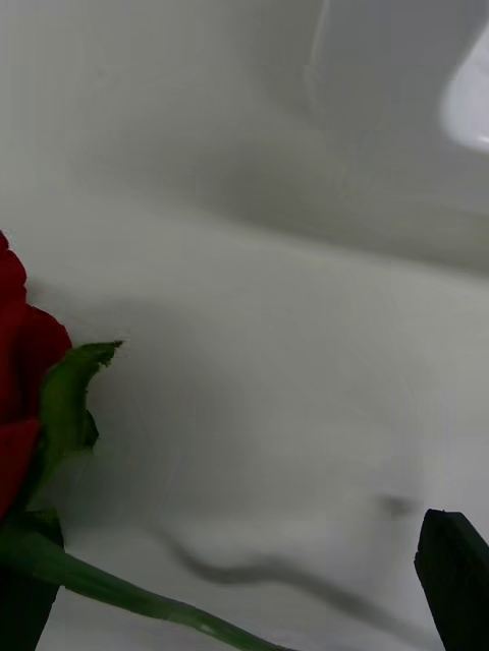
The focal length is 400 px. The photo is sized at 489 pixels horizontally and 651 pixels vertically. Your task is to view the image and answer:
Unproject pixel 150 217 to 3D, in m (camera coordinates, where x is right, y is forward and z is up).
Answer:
(-0.024, 0.105, 0.029)

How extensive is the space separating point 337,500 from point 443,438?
0.036 meters

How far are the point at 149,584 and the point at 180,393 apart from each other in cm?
5.7

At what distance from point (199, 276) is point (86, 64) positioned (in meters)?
0.061

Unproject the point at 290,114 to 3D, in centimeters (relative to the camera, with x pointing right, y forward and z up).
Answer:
(1.3, 10.5, 5.6)

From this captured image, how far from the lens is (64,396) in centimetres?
10.1

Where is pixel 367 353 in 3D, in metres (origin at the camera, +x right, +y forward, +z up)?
(0.035, 0.112, -0.008)

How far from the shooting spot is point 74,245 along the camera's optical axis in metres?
0.104

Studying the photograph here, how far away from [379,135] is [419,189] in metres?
0.018

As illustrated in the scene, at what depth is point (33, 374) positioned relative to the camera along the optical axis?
3.94 inches

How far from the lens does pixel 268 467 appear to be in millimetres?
113

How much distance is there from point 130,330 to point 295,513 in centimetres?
7.0

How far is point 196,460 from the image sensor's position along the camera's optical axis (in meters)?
0.111

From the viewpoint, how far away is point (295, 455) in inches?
4.44

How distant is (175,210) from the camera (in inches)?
4.13

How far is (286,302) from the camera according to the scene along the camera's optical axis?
109 mm

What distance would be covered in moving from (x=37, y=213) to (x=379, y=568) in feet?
0.456

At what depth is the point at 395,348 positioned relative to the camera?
0.368ft
